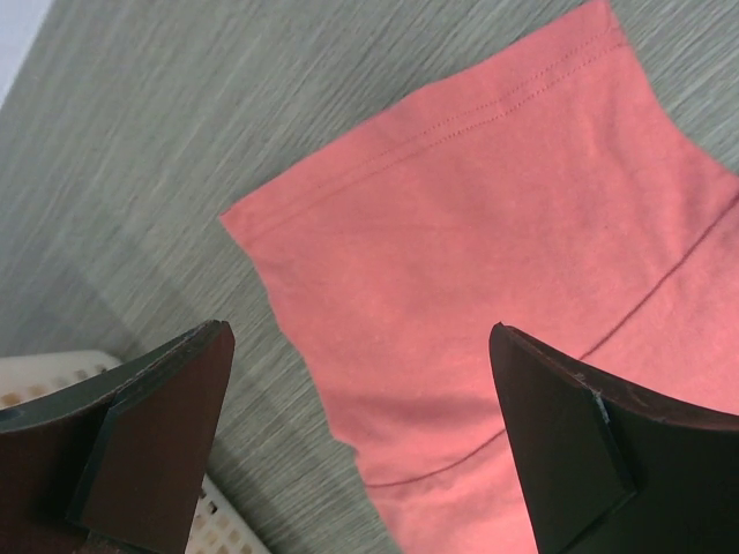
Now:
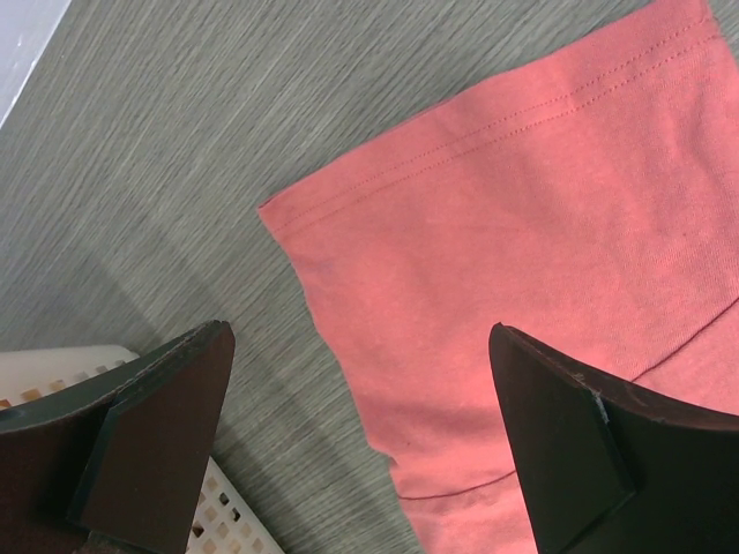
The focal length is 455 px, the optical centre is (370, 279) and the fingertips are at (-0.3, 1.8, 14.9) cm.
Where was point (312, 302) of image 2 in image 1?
[275, 303]
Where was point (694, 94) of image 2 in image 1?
[606, 97]
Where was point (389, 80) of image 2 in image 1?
[336, 91]
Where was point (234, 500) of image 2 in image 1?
[213, 495]
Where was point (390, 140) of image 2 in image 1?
[339, 147]
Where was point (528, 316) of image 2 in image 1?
[474, 310]
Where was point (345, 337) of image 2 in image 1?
[307, 335]
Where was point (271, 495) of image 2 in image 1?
[249, 489]
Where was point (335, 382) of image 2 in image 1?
[301, 378]
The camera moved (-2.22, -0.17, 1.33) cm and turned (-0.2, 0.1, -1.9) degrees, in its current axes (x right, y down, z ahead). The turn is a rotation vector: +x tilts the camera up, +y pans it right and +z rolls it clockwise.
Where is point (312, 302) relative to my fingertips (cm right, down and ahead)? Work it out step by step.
In image 1: (275, 303)
Lens distortion: small
Corrected for the turn = (275, 303) rotated by (0.2, -0.1, 1.9) degrees = (273, 298)
Parallax in x = 273 − 312 = -39 px
Pixels from centre = 273 − 370 = -97 px
Depth = (focal length × move right − pixels from centre × move ahead) ÷ parallax = (455 × (-2.22) − (-97) × 1.33) ÷ (-39) = (-1010.1 − (-129.01)) ÷ (-39) = -881.09 ÷ (-39) = 22.6 cm
Right of the camera = (x − centre x) × depth ÷ focal length = (312 − 370) × 22.6 ÷ 455 = -2.9 cm
Down from the camera = (y − centre y) × depth ÷ focal length = (302 − 279) × 22.6 ÷ 455 = 1.1 cm
Offset = (right, down, depth) − fingertips = (-2.9, 1.1, 22.6) − (-0.3, 1.8, 14.9) = (-2.6, -0.7, 7.7) cm
Between the fingers? no
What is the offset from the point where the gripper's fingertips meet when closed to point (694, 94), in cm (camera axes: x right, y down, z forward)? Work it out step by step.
In image 1: (606, 97)
Lens distortion: small
Corrected for the turn = (606, 97) rotated by (0.2, -0.1, 1.9) degrees = (611, 103)
Parallax in x = 611 − 694 = -83 px
Pixels from centre = 611 − 370 = 241 px
Depth = (focal length × move right − pixels from centre × move ahead) ÷ parallax = (455 × (-2.22) − 241 × 1.33) ÷ (-83) = (-1010.1 − 320.53) ÷ (-83) = -1330.63 ÷ (-83) = 16.0 cm
Right of the camera ≈ 11.6 cm
Down from the camera ≈ -6.6 cm
Offset = (right, down, depth) − fingertips = (11.6, -6.6, 16.0) − (-0.3, 1.8, 14.9) = (11.9, -8.4, 1.1) cm
Between the fingers? no
